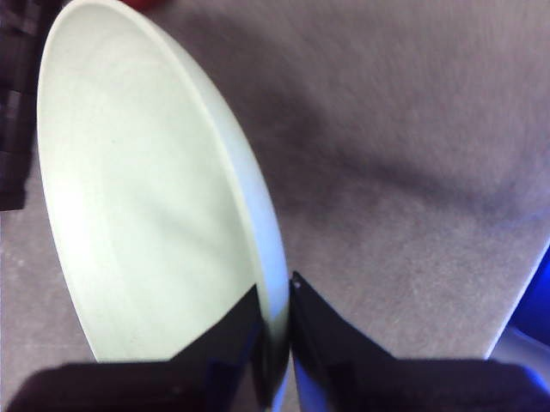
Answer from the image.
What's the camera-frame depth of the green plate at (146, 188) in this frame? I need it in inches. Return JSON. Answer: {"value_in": 7.7}
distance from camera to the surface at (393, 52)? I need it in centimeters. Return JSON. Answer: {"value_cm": 21.1}
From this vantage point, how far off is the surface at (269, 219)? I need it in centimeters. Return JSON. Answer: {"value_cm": 10.6}
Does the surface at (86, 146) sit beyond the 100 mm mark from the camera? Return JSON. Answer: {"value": true}
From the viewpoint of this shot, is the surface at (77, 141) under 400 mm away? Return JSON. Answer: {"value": true}
